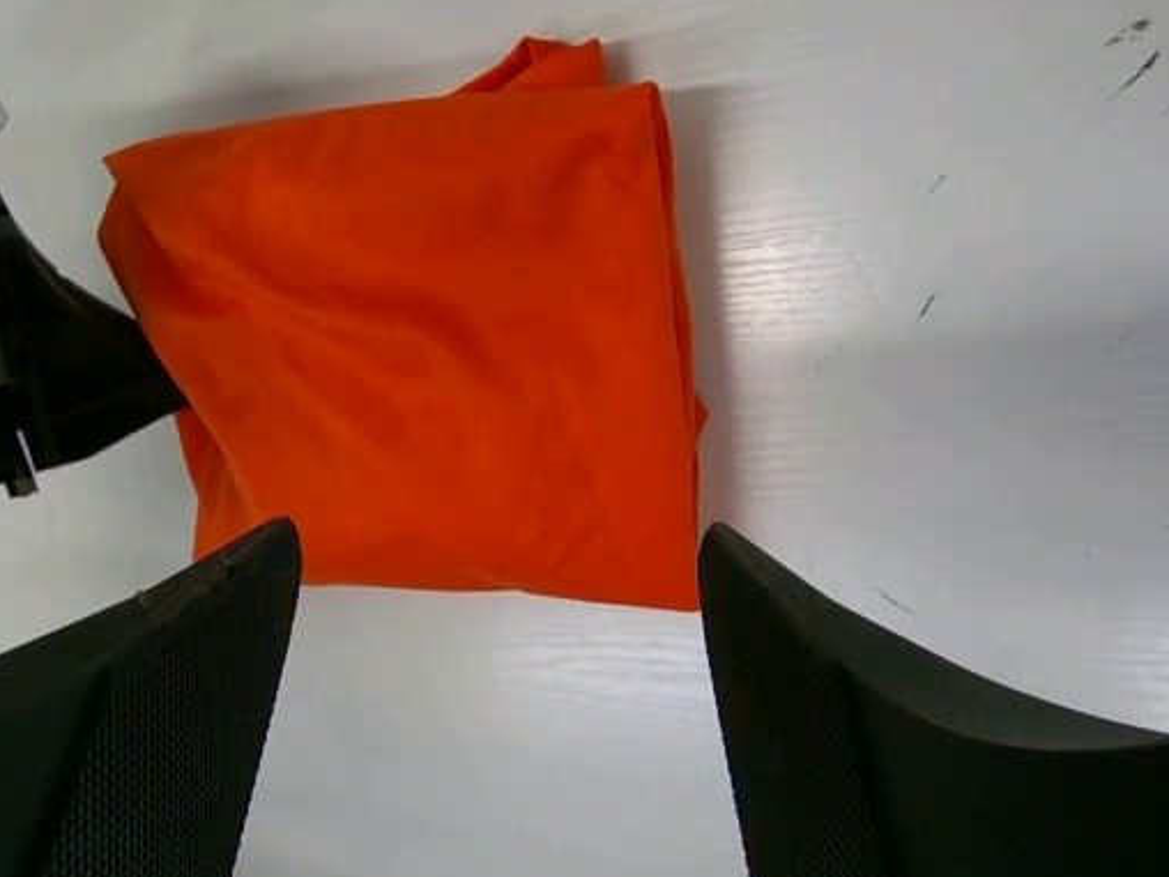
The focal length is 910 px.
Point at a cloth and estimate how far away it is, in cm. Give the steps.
Position in the image: (415, 307)
Edge pixels: (374, 106), (436, 587)
Span in pixels = √((436 - 374)² + (587 - 106)²) = 485 px
Actual span ≈ 17.3 cm
Distance = focal length × actual span / span in pixels = 910 × 17.3 / 485 = 32.5 cm
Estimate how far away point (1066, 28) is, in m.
0.248
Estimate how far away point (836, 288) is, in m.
0.287
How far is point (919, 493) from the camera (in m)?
0.288
